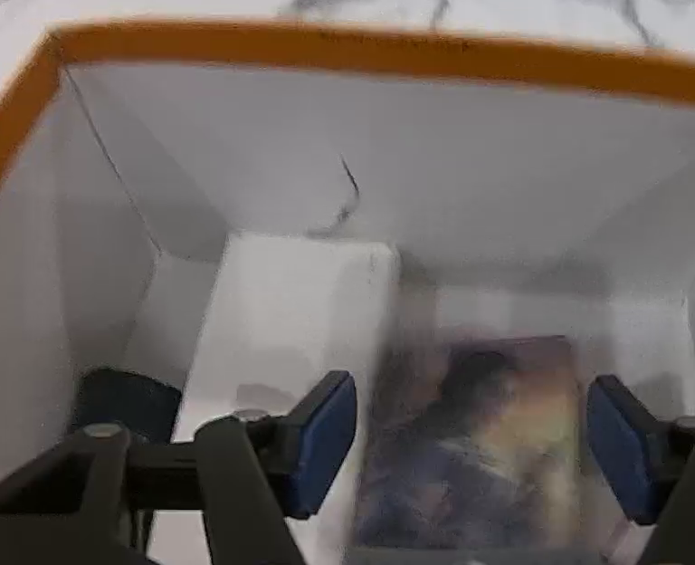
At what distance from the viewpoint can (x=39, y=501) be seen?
3.07 inches

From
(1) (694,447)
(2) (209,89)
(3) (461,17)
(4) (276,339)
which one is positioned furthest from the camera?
(3) (461,17)

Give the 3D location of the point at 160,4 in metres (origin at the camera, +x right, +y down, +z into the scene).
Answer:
(-0.119, -0.164, 0.378)

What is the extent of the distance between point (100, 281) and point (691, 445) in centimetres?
19.4

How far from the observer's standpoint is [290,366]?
20.6 centimetres

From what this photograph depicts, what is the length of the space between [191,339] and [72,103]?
0.097 m

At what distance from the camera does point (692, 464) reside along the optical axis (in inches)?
3.22

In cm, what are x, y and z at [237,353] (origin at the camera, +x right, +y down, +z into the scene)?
(-3.5, 2.2, 21.0)

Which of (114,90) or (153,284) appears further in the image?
(153,284)

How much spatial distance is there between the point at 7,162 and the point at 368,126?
0.337ft

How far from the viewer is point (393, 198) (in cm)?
21.1

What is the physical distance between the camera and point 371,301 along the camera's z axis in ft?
0.707

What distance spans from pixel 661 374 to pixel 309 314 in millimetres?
123

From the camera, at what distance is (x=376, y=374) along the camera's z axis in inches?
8.01

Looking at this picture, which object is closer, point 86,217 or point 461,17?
point 86,217

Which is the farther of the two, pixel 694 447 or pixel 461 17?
pixel 461 17

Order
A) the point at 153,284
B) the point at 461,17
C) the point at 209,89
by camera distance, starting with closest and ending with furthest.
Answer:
1. the point at 209,89
2. the point at 153,284
3. the point at 461,17

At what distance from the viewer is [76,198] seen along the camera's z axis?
20.5cm

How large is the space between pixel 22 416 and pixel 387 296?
0.122 m

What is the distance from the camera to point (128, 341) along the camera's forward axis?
25.1 cm

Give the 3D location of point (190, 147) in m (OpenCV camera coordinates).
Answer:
(-0.050, -0.041, 0.208)

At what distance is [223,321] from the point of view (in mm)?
217

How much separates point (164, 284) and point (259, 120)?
3.81 inches
